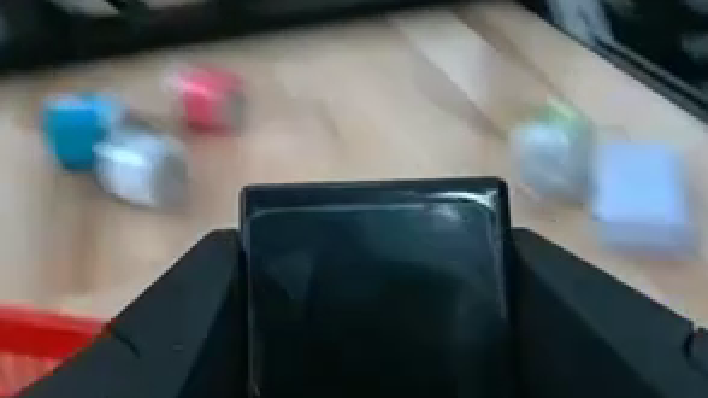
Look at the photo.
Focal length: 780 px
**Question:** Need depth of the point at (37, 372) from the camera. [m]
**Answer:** 0.213m.

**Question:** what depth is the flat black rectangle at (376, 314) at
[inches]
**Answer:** 3.7in.

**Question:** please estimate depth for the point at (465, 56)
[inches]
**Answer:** 19.9in.

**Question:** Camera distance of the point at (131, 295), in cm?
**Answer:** 31.3cm.

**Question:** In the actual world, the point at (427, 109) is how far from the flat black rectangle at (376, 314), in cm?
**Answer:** 35.5cm.

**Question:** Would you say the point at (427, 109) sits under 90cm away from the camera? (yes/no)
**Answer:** Yes.

